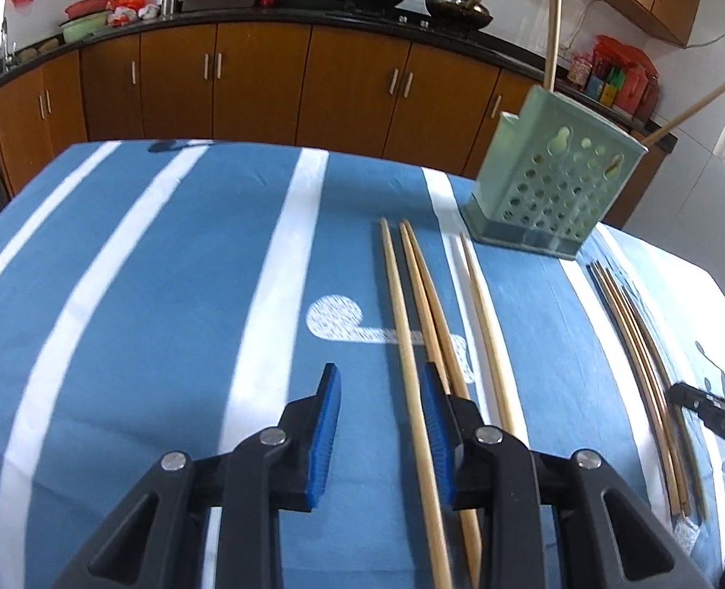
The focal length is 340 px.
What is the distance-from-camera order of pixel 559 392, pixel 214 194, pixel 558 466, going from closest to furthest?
pixel 558 466 < pixel 559 392 < pixel 214 194

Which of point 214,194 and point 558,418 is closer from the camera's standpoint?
point 558,418

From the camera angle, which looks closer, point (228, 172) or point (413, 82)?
point (228, 172)

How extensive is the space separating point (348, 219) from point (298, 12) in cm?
130.5

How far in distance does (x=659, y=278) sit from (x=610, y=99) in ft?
5.790

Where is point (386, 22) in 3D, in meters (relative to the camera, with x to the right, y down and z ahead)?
(0.076, -1.085, 1.004)

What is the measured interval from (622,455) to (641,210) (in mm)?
2052

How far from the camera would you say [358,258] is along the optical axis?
0.236 m

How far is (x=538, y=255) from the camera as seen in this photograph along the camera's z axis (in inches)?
11.48

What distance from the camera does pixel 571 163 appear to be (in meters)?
0.217

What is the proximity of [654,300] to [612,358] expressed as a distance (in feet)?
0.595

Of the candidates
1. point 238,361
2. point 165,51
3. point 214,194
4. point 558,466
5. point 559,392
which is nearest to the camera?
point 558,466

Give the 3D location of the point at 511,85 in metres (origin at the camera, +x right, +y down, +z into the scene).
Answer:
(0.610, -0.876, 1.092)

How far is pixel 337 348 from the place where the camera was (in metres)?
0.183

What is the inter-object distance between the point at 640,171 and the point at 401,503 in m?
2.074

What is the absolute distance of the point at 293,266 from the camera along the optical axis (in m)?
0.219

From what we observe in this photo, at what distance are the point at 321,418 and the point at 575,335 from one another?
0.746ft

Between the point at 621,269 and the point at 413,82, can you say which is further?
the point at 413,82

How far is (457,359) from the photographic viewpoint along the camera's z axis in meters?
0.185

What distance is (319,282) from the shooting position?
0.213m

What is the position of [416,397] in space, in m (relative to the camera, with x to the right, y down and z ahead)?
(0.028, 0.054, 0.167)

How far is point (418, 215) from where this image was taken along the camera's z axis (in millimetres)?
289

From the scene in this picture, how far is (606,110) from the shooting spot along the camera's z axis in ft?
3.606
